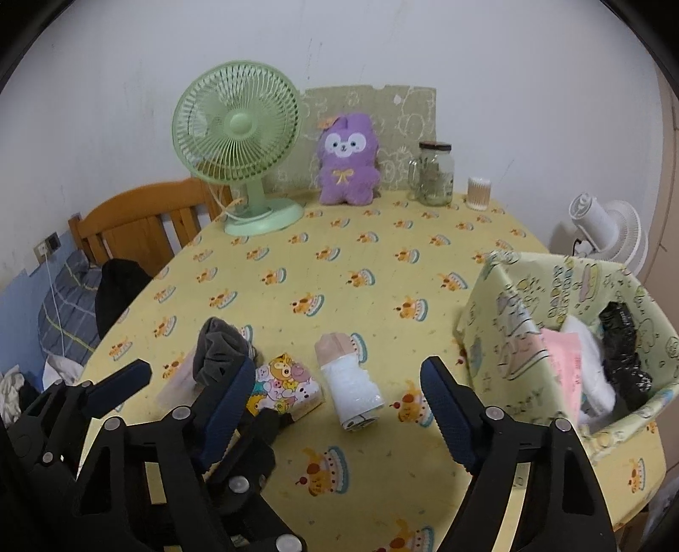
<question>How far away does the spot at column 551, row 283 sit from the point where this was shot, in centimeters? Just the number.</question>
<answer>16.9</answer>
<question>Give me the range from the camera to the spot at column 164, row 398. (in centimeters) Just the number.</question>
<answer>19.8</answer>
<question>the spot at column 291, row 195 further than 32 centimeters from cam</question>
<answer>yes</answer>
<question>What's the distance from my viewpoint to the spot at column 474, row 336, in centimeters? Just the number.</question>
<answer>18.8</answer>
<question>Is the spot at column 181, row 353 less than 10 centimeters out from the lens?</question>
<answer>no</answer>
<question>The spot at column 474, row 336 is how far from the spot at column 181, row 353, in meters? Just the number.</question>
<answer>0.290</answer>
